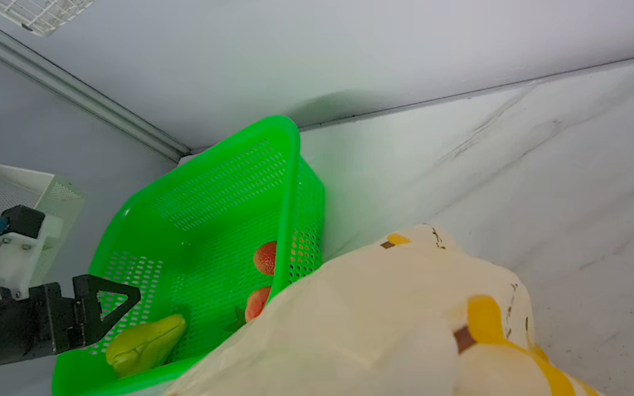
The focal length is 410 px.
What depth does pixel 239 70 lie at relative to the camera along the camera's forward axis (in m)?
0.596

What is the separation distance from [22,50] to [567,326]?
2.728ft

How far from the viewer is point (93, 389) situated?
1.707 ft

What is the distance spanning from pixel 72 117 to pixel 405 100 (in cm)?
58.3

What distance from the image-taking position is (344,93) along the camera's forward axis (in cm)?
55.8

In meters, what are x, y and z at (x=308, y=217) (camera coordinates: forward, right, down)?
(0.465, -0.004, 0.019)

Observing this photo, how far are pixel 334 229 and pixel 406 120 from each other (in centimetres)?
15.4

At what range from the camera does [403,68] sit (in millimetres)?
472

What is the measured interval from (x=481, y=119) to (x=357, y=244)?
190 mm

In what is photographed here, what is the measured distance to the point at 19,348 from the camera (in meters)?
0.470

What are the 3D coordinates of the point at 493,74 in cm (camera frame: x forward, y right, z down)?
(42.6, 19.9, -13.1)

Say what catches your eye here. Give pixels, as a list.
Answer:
- plastic bag (334,392)

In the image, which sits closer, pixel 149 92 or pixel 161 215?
pixel 161 215

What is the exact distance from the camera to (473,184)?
0.394 m

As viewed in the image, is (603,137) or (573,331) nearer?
(573,331)

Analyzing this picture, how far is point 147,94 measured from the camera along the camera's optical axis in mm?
750

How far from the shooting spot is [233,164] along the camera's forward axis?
1.861ft

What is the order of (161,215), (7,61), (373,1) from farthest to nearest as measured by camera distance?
1. (7,61)
2. (161,215)
3. (373,1)
